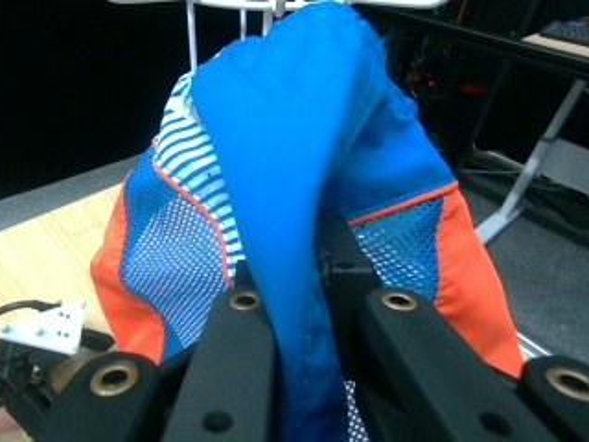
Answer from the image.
Find the distance between pixel (50, 199) and pixel (28, 115). Answer in metres.
Answer:
Straight line: 0.31 metres.
Give me the direct distance from pixel (374, 210) to pixel (124, 166). Answer in metres.
Answer:
Looks like 1.73 metres.
Is it pixel (299, 220) or pixel (133, 61) that's closer to the camera?
Answer:
I'd say pixel (299, 220).
Relative to the camera, is pixel (374, 210) nearer than pixel (28, 115)? Yes or no?
Answer:
yes
What is the depth value of pixel (17, 150)? Answer in metres.
Answer:
Depth: 1.35 metres.
Estimate the camera's range to pixel (124, 166). Answer in metres.
Answer:
1.66 metres from the camera.
In this photo, does pixel (50, 199) lie less than 0.63 metres from the point the shot was taken from? Yes or no?
Answer:
no
